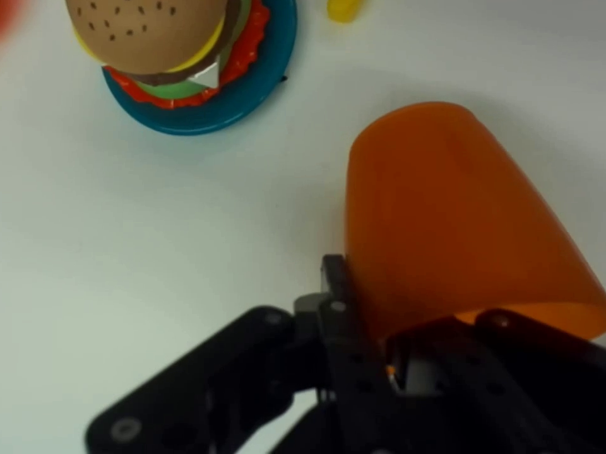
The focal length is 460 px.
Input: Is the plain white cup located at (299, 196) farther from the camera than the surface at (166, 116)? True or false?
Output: I'd need a view that shows the plain white cup, and this one doesn't.
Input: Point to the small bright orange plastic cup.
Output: (454, 220)
